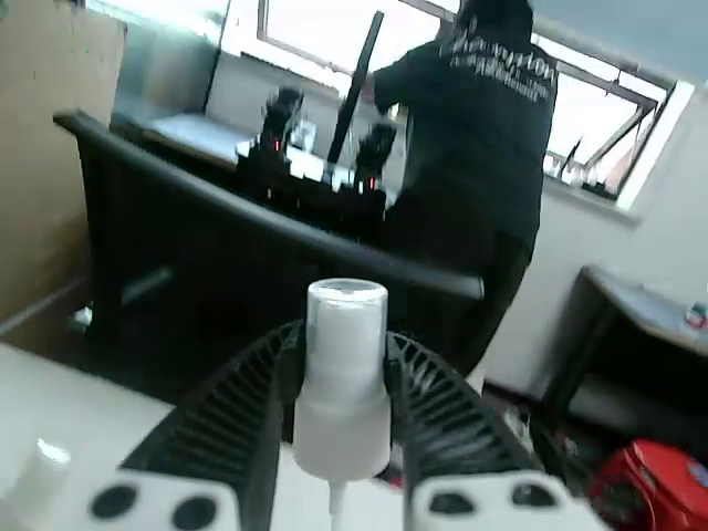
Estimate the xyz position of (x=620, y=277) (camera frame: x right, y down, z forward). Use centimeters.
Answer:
(104.6, 4.5, 203.9)

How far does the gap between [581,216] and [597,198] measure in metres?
0.093

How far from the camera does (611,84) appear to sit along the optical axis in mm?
1878

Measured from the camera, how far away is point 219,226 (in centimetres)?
53.6

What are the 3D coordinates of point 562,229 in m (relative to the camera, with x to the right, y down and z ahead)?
(0.803, -0.147, 2.012)

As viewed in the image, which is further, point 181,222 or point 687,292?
point 687,292

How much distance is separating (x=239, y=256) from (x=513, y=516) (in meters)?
0.511

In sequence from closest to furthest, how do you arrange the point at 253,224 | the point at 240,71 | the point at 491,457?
the point at 491,457
the point at 253,224
the point at 240,71

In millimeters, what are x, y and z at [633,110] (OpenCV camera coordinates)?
(1021, -589, 1893)

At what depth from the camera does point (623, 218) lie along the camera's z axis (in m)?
1.974

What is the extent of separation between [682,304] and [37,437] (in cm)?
225.1

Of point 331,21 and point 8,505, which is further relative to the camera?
point 331,21

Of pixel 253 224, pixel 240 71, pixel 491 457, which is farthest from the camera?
pixel 240 71

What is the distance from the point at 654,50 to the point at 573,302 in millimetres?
993

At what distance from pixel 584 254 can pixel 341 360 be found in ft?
6.927

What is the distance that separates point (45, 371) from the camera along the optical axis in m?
0.404

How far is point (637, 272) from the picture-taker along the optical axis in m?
2.031

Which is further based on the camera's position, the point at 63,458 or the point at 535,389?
the point at 535,389

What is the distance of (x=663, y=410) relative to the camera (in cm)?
200.5

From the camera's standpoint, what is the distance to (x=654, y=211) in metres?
1.964

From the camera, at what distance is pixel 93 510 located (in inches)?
2.75

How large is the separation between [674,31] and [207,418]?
221.5 cm

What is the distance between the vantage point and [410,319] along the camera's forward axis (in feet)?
1.866
